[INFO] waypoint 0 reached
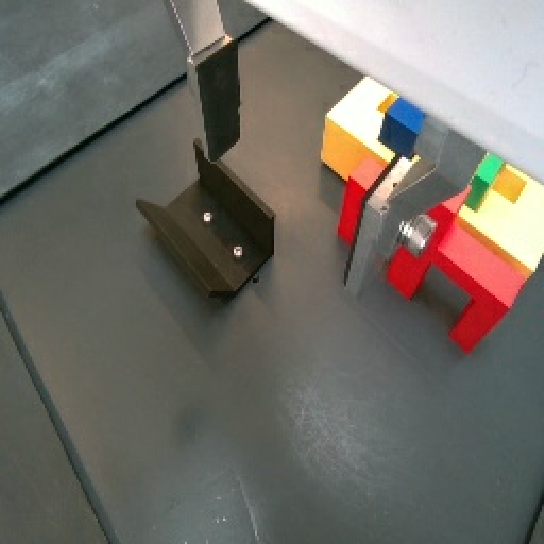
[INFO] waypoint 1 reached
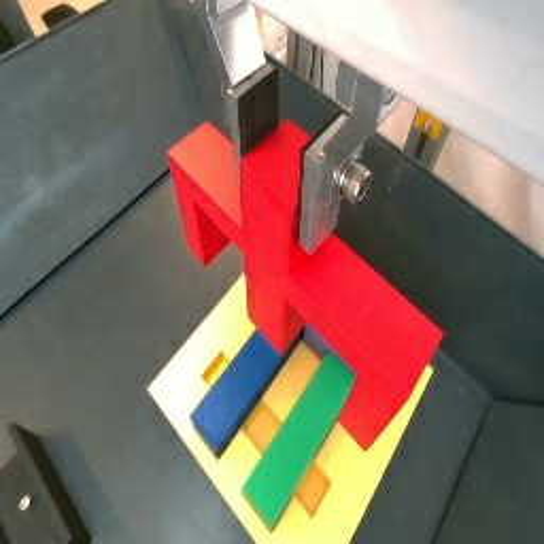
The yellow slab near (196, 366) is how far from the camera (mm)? 377 millimetres
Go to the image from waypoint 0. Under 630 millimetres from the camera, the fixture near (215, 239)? yep
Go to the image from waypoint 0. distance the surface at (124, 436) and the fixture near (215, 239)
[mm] 168 millimetres
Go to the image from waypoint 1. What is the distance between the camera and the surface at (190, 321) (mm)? 459 millimetres
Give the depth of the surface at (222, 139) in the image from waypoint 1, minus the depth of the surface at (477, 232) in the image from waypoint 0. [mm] -115 millimetres
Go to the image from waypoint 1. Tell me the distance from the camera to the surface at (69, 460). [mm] 385 millimetres
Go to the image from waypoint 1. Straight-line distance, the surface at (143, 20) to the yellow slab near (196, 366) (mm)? 428 millimetres
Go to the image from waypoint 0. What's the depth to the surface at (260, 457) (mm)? 273 millimetres
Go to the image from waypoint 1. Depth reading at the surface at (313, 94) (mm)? 403 millimetres
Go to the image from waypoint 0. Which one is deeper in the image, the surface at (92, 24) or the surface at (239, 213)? the surface at (92, 24)
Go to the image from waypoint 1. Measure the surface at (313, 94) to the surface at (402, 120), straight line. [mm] 293 millimetres
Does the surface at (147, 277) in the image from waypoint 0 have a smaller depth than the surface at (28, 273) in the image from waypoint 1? yep
